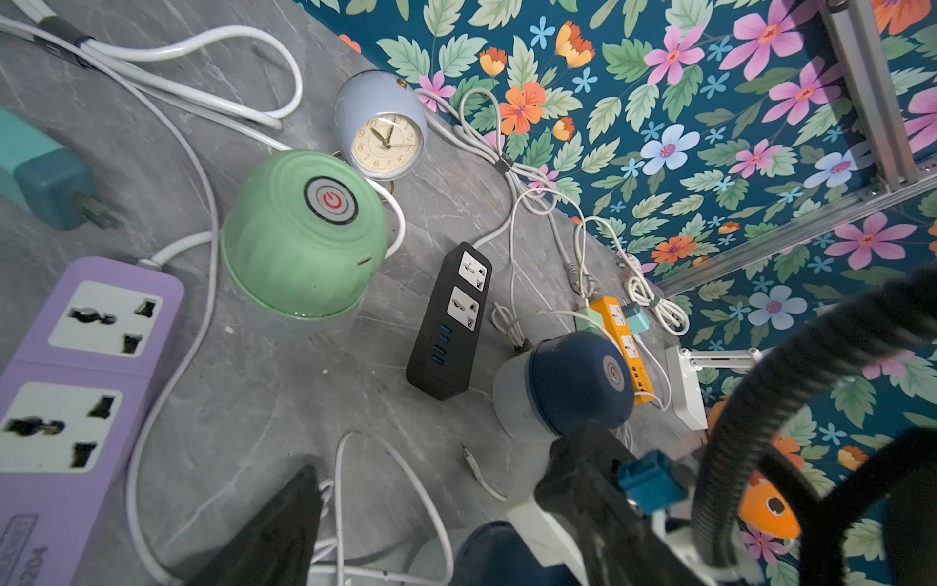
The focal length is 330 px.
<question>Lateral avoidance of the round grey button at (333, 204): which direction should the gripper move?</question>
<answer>right</answer>
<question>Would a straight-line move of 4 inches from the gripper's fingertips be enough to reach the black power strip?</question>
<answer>No.</answer>
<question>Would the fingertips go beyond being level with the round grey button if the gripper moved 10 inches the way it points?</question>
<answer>Yes.</answer>
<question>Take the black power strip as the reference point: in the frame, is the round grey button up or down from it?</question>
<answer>up</answer>
